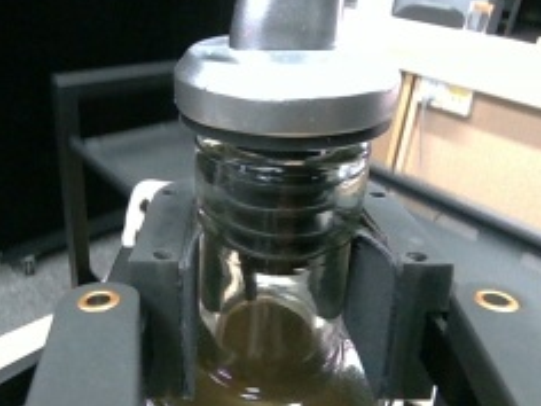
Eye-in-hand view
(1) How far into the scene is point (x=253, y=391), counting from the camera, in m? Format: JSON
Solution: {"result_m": 0.091}
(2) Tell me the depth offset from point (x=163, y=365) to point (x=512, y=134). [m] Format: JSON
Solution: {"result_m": 1.334}
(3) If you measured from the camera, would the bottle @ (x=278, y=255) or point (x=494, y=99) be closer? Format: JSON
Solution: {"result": "bottle @ (x=278, y=255)"}
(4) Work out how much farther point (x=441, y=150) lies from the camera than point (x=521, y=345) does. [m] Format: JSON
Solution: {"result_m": 1.493}
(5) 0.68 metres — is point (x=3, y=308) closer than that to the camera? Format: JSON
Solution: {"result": false}
